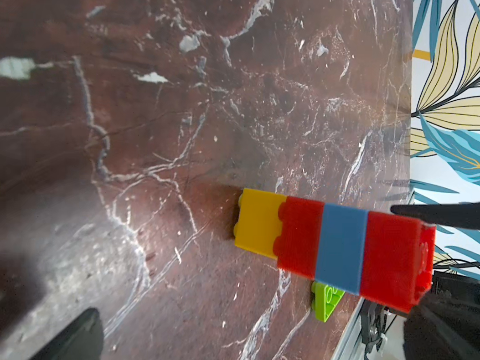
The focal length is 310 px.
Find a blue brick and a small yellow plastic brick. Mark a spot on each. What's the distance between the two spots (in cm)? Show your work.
Blue brick: pixel (343, 221), depth ≈ 13.1 cm
Small yellow plastic brick: pixel (259, 225), depth ≈ 16.7 cm
Offset across the image ≈ 3.7 cm
Depth offset = 16.7 − 13.1 = 3.6 cm
Straight-line distance = √(offset across the image² + depth offset²) = √(3.7² + 3.6²) = 5.2 cm
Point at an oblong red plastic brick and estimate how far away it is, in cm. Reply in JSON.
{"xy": [295, 246], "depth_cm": 14.3}
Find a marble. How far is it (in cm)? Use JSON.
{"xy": [49, 126], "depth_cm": 10.2}
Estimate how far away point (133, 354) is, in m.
0.13
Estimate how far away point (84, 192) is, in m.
0.11
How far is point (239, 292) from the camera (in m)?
0.19
